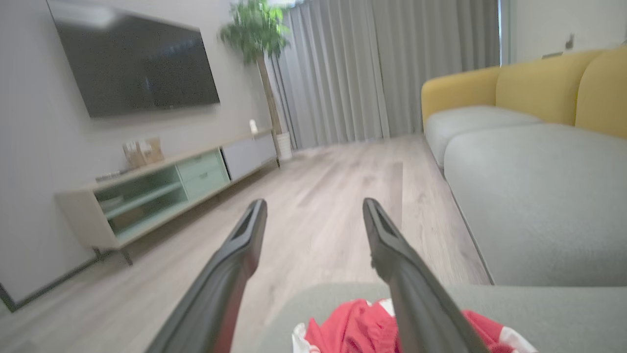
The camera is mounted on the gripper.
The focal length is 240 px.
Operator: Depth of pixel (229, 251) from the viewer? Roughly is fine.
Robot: 3 inches
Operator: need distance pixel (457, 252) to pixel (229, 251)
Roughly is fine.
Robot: 44 inches
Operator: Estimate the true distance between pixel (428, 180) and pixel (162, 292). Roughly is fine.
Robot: 68 inches
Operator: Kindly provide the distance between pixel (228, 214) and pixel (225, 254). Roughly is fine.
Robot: 76 inches
